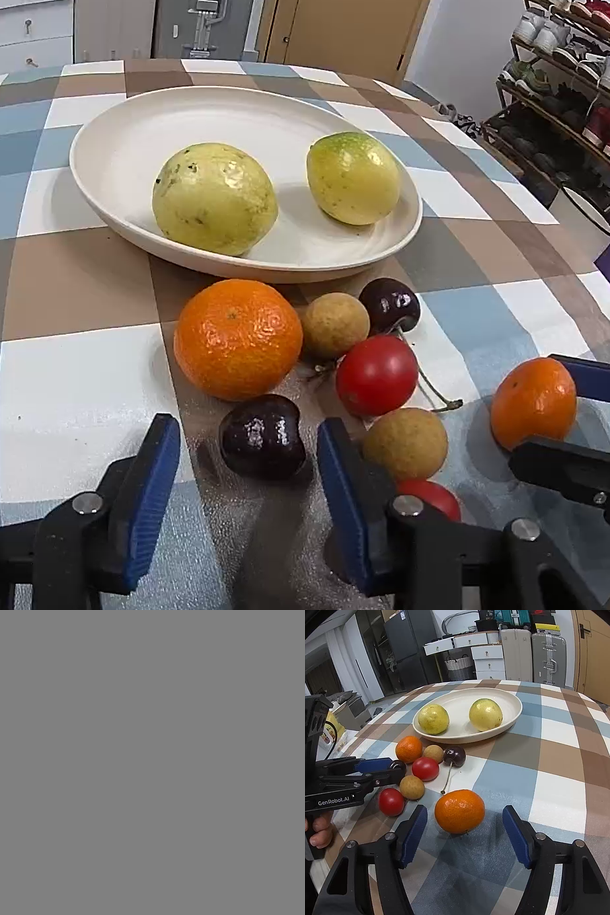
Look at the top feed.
Input: Give me the width of the dark cherry at (x=262, y=436), please. Roughly is fine.
Output: 24 mm
Input: What's the camera depth reading for the cream oval plate at (x=127, y=152)? Roughly is fine.
Output: 221 mm
Input: What depth does the camera see the small orange at (x=533, y=403) at? Roughly is fine.
Output: 128 mm
